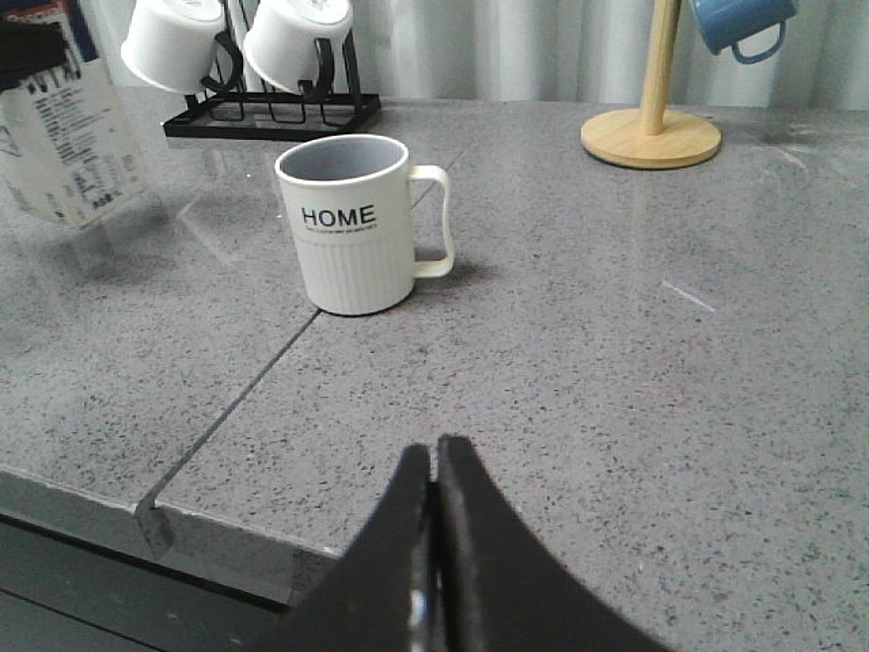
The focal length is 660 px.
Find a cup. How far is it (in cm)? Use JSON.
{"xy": [345, 184], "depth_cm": 37.1}
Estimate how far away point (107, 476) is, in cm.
33.1
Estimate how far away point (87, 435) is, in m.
0.358
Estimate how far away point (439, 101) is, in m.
0.824
